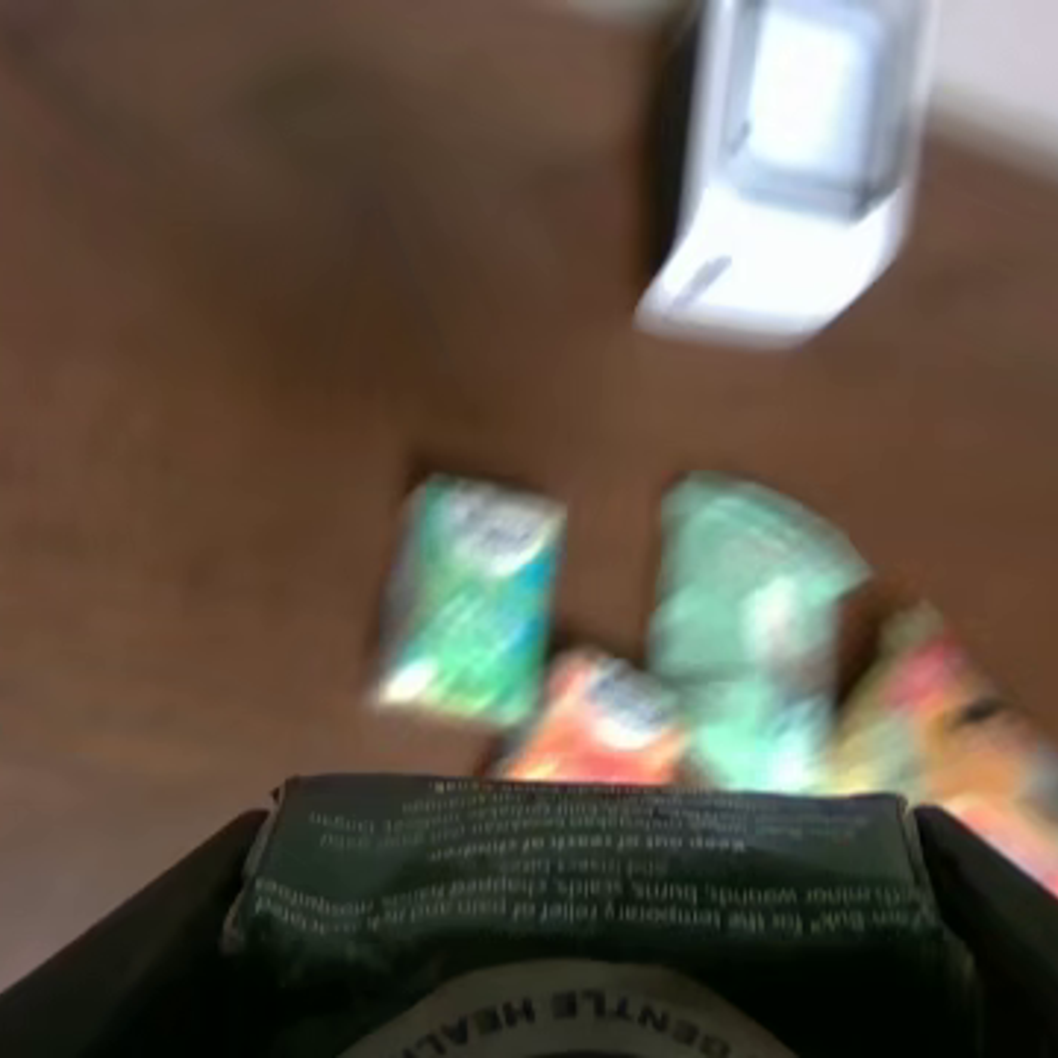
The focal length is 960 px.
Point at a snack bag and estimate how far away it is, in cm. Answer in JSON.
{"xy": [609, 733], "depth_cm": 32.7}
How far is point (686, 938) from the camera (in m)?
0.070
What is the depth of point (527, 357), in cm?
37.8
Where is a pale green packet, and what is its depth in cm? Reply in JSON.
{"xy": [471, 583], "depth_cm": 31.6}
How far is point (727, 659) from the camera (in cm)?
34.3
